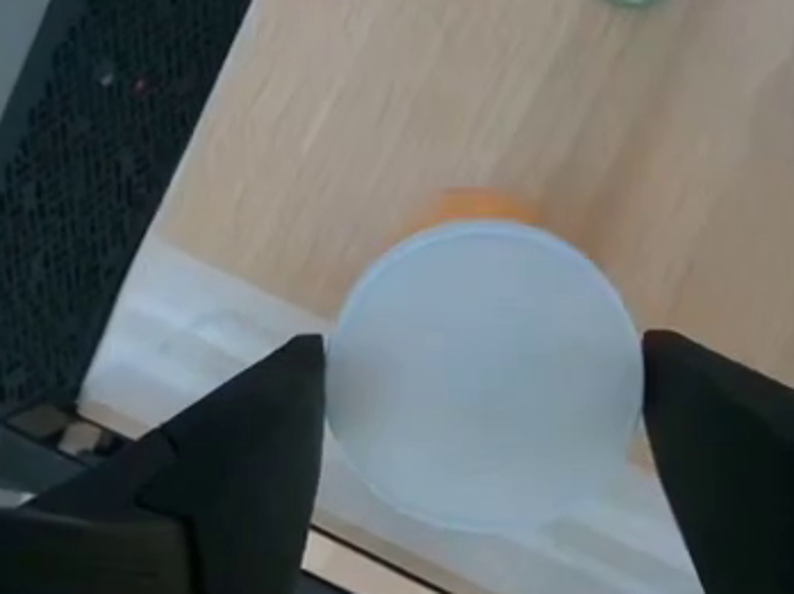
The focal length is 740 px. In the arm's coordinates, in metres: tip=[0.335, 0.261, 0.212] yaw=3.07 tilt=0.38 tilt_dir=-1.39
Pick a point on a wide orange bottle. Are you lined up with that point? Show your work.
Wide orange bottle: pixel (474, 369)
Where the gripper would land: (482, 367)
Error right in the picture ~ -0.001 m
Error up in the picture ~ 0.001 m
Picture right, in the arm's axes = (cos(yaw), sin(yaw)) = (cos(3.07), sin(3.07)) = (-0.997, 0.072)
Picture up, in the arm's axes = (-sin(yaw), cos(yaw)) = (-0.072, -0.997)
Move = error right * picture right + error up * picture up = -0.001 * (-0.997, 0.072) + 0.001 * (-0.072, -0.997) = (0.001, -0.001) m
Goal = tip + move = (0.335, 0.261) + (0.001, -0.001) = (0.336, 0.260) m
Distance to move = sqrt(0.001**2 + (-0.001)**2) = 0.001 m
Lined up (within 0.02 m)? 0.001 < 0.02, so yes
